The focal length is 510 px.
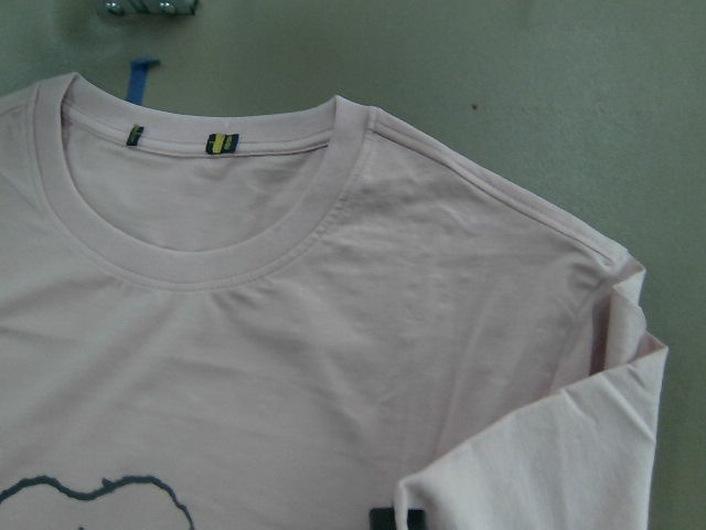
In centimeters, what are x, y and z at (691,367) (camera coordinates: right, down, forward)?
(13.9, 4.3, 21.0)

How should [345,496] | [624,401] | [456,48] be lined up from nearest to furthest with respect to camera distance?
1. [624,401]
2. [345,496]
3. [456,48]

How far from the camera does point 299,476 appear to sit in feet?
0.72

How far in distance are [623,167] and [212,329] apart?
207 millimetres

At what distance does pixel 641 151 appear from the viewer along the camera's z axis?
238 mm

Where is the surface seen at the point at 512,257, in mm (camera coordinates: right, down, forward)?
(72, -3, 231)

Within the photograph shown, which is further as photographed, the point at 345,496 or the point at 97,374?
the point at 97,374

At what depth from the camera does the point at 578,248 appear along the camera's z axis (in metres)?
0.23

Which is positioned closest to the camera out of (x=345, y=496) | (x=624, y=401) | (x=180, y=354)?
(x=624, y=401)

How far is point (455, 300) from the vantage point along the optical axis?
0.755 feet

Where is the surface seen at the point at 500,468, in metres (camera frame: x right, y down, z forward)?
(0.050, 0.071, 0.175)

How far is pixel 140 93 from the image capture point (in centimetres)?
28.6

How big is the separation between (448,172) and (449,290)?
0.190ft

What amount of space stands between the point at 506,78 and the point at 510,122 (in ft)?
0.08

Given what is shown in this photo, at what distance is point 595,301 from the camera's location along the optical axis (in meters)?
0.22

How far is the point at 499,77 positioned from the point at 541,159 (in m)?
0.05

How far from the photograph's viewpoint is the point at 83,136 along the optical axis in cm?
28.2

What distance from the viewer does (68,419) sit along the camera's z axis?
0.24 meters

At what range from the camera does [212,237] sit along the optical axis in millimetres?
256

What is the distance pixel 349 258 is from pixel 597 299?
0.11 meters

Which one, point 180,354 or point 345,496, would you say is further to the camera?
point 180,354

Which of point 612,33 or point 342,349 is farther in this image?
point 612,33

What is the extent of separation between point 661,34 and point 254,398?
0.27m
